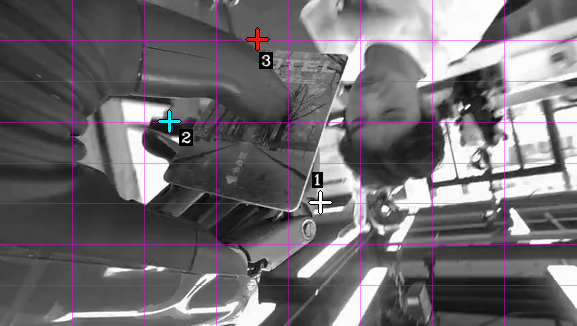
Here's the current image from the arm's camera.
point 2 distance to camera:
3.9 feet.
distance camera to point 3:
8.8 feet.
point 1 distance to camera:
24.0 feet.
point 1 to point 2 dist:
20.9 feet.
